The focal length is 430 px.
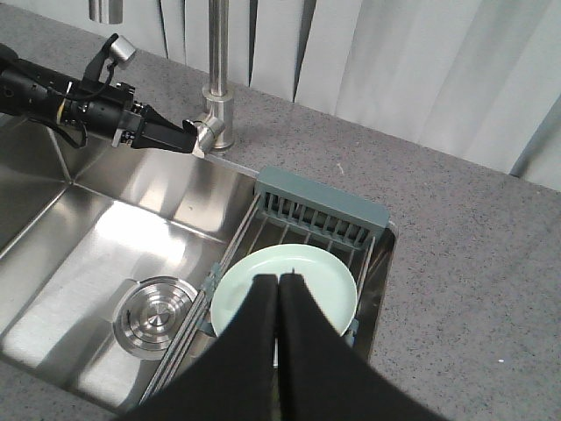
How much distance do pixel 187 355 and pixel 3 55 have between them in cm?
38.7

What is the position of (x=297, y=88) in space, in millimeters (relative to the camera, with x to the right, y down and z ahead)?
(26, -182, 709)

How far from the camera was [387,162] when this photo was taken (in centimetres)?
66.6

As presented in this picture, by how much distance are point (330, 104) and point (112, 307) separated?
47.6 cm

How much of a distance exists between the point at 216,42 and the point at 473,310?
446 millimetres

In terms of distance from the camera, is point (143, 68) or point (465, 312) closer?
point (465, 312)

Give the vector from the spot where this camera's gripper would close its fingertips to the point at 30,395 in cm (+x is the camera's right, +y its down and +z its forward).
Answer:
(-23.7, 15.4, 29.3)

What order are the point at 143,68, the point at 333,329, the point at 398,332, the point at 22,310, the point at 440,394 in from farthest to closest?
the point at 143,68
the point at 22,310
the point at 398,332
the point at 440,394
the point at 333,329

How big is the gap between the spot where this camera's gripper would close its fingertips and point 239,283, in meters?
0.470

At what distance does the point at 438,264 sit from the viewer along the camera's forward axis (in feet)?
1.841

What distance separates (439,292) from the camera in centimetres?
53.5

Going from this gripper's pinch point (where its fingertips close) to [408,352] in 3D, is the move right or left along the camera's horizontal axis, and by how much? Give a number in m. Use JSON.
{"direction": "right", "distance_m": 0.139}

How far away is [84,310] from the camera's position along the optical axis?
682mm

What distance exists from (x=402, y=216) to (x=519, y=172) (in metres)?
0.221

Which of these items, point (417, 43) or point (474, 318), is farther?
point (417, 43)

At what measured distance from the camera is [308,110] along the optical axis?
72.2cm

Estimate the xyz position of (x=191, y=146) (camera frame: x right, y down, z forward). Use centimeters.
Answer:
(-11.1, -6.5, 53.6)

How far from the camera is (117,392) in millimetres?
619

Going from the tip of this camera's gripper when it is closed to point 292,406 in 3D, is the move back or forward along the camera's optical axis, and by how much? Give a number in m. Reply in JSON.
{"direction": "back", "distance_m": 0.052}

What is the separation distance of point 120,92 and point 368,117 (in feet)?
1.280

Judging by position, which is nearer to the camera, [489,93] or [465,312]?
[465,312]

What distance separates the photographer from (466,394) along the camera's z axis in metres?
0.461

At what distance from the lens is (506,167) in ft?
2.209

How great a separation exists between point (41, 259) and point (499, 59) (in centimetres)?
74.8

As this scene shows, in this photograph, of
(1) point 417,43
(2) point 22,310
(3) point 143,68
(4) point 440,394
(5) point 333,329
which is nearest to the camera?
(5) point 333,329

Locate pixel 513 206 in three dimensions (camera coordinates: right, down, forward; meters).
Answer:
(0.336, 0.010, 0.639)

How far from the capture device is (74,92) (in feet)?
1.500
